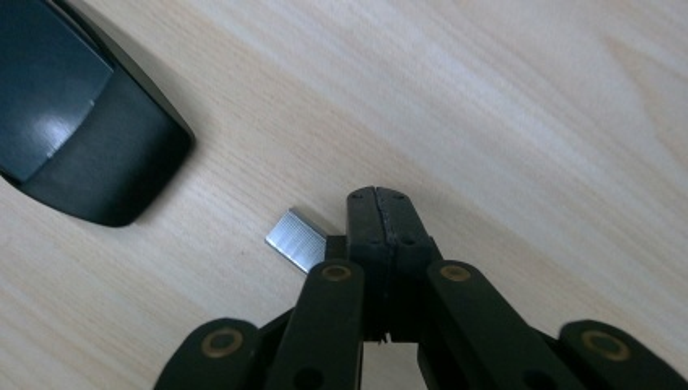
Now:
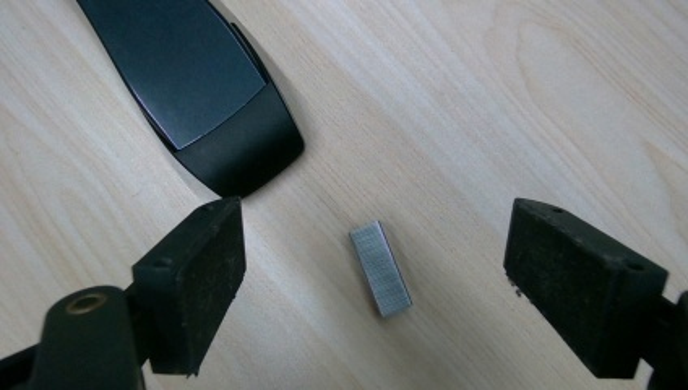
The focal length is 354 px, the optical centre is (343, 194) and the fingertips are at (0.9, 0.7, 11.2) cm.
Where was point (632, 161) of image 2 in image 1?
[593, 65]
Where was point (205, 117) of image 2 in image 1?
[47, 130]
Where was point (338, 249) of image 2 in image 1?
[265, 251]
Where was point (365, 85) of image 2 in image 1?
[255, 43]
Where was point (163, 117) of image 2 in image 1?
out of view
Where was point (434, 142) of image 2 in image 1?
[353, 95]
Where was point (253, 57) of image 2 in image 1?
[92, 40]
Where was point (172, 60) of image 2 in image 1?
out of view
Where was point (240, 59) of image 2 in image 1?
[74, 44]
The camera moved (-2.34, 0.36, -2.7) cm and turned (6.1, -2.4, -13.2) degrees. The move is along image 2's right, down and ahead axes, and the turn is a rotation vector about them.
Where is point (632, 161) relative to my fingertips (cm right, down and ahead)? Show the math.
Match in image 1: (593, 65)
Lens distortion: small
Without the rotation = (593, 65) rotated by (-6.1, 2.4, 13.2) degrees = (628, 164)
Disparity in x = 628 − 632 = -4 px, too small to triangulate
Depth ≈ 14.2 cm
Right of the camera = (x − centre x) × depth / focal length = (632 − 343) × 14.2 / 354 = 11.6 cm
Down from the camera = (y − centre y) × depth / focal length = (161 − 194) × 14.2 / 354 = -1.3 cm
Offset = (right, down, depth) − fingertips = (11.6, -1.3, 14.2) − (0.9, 0.7, 11.2) = (10.7, -2.0, 3.0) cm
Between the fingers? no
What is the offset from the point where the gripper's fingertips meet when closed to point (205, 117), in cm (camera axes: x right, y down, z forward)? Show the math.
Match in image 1: (47, 130)
Lens distortion: small
Without the rotation = (47, 130) rotated by (-6.1, 2.4, 13.2) degrees = (94, 109)
Disparity in x = 94 − 205 = -111 px
Pixels from centre = 94 − 343 = -249 px
Depth = (focal length × move right − pixels from centre × move ahead) / disparity = (354 × (-2.34) − (-249) × (-2.7)) / (-111) = (-828.36 − 672.3) / (-111) = -1500.66 / (-111) = 13.5 cm
Right of the camera = (x − centre x) × depth / focal length = (205 − 343) × 13.5 / 354 = -5.3 cm
Down from the camera = (y − centre y) × depth / focal length = (117 − 194) × 13.5 / 354 = -2.9 cm
Offset = (right, down, depth) − fingertips = (-5.3, -2.9, 13.5) − (0.9, 0.7, 11.2) = (-6.2, -3.6, 2.3) cm
Between the fingers? no
